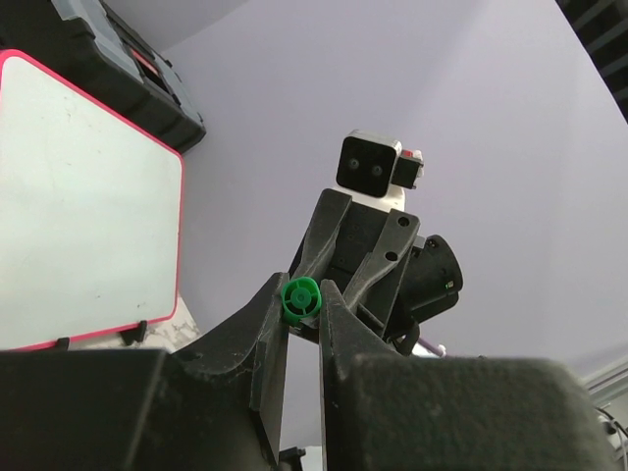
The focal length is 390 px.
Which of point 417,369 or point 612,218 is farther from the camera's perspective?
point 612,218

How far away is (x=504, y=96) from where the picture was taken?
2.530 feet

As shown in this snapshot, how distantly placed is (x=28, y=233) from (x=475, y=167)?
74.0cm

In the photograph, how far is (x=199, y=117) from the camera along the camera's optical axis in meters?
0.793

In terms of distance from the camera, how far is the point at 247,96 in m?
0.808

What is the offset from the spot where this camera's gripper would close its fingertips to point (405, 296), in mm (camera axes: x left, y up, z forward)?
(-87, -33, 200)

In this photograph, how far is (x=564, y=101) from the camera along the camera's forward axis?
763 millimetres

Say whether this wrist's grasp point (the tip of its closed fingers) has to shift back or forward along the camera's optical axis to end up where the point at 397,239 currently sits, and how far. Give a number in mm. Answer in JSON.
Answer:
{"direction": "forward", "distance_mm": 91}

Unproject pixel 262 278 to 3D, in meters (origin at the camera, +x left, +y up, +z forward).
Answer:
(0.115, -0.081, 0.818)

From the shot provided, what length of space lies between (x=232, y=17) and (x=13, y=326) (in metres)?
0.725

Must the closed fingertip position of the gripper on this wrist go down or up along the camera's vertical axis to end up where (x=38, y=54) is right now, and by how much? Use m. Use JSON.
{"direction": "up", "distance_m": 0.217}

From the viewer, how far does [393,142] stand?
281 mm

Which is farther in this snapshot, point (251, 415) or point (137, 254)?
point (137, 254)

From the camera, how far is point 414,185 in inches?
11.58

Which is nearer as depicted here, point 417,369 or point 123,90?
point 417,369

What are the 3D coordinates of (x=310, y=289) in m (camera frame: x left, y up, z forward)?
(0.002, -0.015, 0.113)

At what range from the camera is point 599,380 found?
0.757 m

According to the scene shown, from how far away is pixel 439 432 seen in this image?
0.030 m

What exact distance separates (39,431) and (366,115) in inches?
32.21

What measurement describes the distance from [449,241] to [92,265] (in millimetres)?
631

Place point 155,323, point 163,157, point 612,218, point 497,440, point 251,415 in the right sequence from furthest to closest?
point 612,218 → point 155,323 → point 163,157 → point 251,415 → point 497,440

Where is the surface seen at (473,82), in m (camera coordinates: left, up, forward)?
(-0.319, 0.320, 0.775)

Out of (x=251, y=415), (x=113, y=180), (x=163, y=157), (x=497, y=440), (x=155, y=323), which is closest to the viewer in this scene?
(x=497, y=440)

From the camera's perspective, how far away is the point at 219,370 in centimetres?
6.3

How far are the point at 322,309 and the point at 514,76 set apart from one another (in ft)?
2.776

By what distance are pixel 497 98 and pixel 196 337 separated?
768 mm

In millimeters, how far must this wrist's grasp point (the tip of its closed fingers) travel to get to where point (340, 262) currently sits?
98
